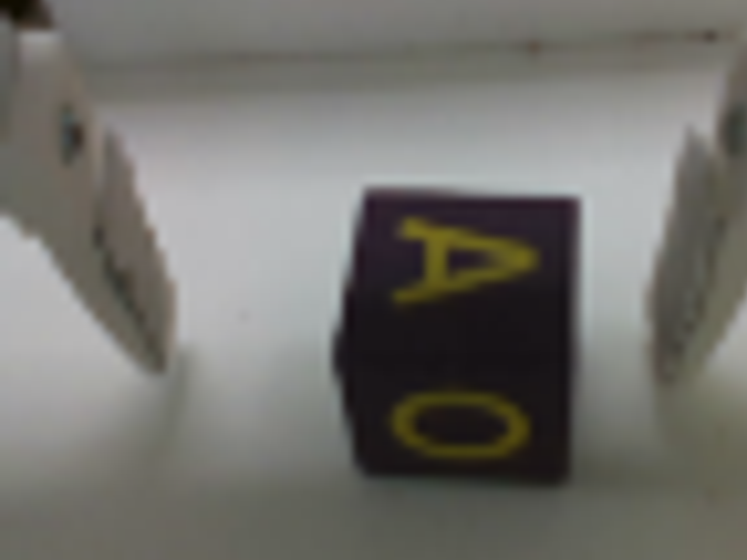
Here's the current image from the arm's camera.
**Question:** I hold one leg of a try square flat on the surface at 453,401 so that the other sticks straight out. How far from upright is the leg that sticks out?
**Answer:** about 87 degrees

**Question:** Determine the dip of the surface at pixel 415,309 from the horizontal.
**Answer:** about 3 degrees

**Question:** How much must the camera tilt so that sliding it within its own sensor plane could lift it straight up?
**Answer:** about 51 degrees

